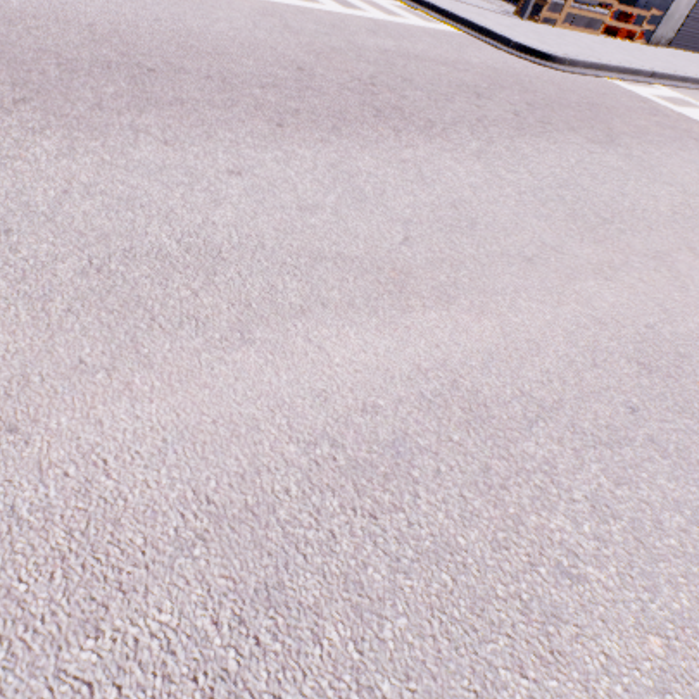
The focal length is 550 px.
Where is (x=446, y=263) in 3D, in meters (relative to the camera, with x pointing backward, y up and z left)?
(-4.79, 0.75, -0.79)

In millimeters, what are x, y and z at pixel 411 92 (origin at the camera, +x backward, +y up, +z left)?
(-8667, 4145, -969)

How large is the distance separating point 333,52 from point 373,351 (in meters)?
7.70

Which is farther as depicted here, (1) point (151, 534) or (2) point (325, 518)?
(2) point (325, 518)

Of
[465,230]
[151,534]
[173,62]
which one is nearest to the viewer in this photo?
[151,534]

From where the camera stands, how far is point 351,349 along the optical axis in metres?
3.55

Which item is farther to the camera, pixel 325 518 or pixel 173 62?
pixel 173 62

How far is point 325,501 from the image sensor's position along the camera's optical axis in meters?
2.70

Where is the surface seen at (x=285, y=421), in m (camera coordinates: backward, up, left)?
(-2.95, -0.37, 0.35)

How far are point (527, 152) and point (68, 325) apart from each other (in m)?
6.99

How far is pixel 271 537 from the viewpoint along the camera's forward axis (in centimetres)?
247

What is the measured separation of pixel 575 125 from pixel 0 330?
10.2 meters

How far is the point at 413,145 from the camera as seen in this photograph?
6774mm

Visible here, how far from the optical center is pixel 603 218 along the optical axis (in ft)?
22.3

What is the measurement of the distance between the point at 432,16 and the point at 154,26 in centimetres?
1093

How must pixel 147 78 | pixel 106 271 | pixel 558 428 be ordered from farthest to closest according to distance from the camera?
pixel 147 78 → pixel 558 428 → pixel 106 271

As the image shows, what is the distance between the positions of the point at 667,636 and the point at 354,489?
1.49 metres

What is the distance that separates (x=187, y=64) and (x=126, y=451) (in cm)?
596

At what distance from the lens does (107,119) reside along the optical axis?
4.79 m

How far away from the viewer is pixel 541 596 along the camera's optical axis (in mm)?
2766

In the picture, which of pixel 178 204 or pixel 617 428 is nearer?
pixel 617 428

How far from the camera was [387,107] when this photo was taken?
7664 millimetres

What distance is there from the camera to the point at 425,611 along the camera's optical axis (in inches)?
98.5
